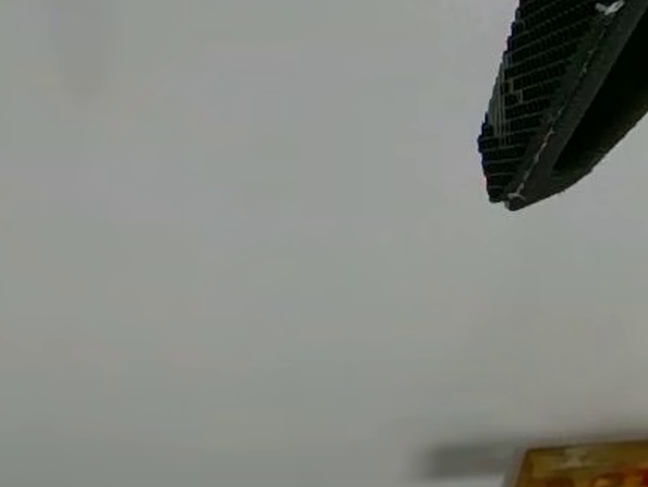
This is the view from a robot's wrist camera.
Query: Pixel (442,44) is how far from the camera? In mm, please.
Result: 383 mm
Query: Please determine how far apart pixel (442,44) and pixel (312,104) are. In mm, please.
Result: 57 mm
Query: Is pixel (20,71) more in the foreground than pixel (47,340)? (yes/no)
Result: Yes
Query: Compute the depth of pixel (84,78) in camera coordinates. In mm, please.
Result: 370 mm
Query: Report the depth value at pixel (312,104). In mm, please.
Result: 398 mm
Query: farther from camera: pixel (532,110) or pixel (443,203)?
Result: Pixel (443,203)
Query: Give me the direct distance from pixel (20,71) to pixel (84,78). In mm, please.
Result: 25 mm
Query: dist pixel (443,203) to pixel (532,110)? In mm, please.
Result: 342 mm
